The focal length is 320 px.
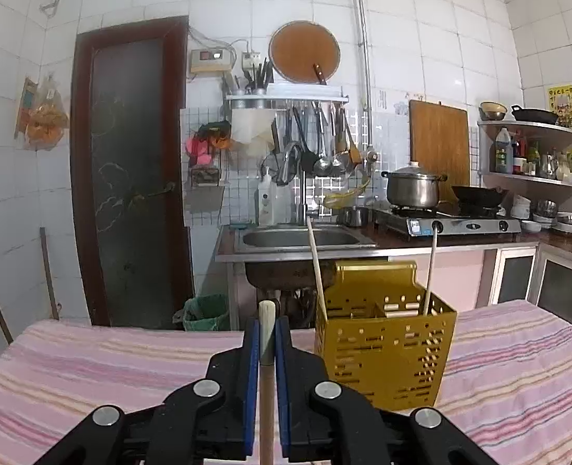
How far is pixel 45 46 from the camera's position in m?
1.234

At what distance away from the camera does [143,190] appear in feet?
4.982

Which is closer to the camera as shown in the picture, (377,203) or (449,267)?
(449,267)

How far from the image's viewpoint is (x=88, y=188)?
1.462m

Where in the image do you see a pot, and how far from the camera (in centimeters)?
(415, 189), 127.4 centimeters

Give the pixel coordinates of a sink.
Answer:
(300, 239)

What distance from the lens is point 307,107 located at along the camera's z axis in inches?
58.81

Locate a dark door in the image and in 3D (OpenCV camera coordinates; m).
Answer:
(133, 171), at (-0.768, -0.319, 1.493)

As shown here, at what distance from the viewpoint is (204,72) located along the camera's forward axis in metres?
1.426

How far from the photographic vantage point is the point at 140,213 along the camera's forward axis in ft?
5.049

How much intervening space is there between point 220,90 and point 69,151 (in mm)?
868

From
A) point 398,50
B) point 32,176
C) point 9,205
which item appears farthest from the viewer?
point 398,50

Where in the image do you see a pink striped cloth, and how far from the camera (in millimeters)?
(58, 385), 316 millimeters

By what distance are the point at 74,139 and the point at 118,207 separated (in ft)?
1.517

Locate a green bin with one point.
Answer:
(209, 312)

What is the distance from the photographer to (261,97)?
1412mm

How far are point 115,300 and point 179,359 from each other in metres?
1.444

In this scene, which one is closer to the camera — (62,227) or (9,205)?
(9,205)

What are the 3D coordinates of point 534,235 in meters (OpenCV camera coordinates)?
(1.359, -0.003, 1.371)

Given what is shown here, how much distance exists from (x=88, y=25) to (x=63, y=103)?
48.4cm

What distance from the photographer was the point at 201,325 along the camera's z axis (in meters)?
1.272

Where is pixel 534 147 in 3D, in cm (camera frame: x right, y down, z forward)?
(159.3, -56.1, 155.6)

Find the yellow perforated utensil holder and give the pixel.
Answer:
[386,354]
